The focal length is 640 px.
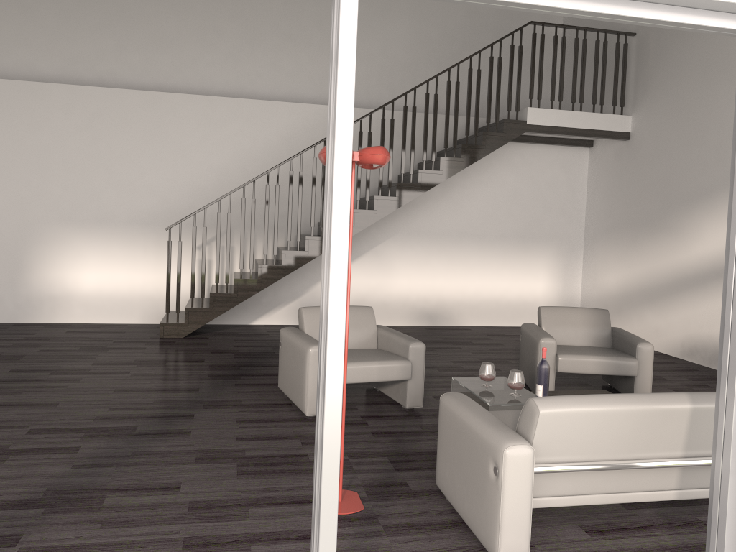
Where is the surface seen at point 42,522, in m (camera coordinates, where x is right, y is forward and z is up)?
(-1.48, 2.89, -1.23)

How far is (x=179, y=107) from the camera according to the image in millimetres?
8236

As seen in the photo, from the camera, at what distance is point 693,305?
7.25 m

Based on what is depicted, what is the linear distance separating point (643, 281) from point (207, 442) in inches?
243

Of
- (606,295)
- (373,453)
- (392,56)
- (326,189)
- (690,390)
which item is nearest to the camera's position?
(326,189)

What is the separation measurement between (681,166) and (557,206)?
2136 mm

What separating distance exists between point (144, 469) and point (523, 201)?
7028 mm

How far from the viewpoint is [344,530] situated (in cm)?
294

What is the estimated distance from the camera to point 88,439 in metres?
3.98

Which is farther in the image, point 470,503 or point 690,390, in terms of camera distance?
point 690,390

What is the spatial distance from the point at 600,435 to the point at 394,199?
5372 millimetres

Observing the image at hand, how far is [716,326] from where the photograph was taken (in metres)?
6.89

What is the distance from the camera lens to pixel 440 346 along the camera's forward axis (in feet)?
24.8

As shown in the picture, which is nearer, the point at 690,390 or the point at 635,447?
the point at 635,447

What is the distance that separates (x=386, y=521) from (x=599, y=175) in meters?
7.35

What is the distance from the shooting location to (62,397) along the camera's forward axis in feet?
16.0

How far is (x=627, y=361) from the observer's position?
5.19 metres

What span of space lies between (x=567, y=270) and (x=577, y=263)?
196 millimetres

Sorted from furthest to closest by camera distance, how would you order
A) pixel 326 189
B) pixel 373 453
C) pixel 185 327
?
pixel 185 327, pixel 373 453, pixel 326 189

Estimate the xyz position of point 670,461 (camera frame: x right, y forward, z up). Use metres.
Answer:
(1.34, 2.83, -0.93)

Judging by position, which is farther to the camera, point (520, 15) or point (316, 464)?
point (520, 15)

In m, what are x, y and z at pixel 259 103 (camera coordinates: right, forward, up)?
(-1.43, 8.45, 1.97)

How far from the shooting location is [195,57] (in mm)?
9203
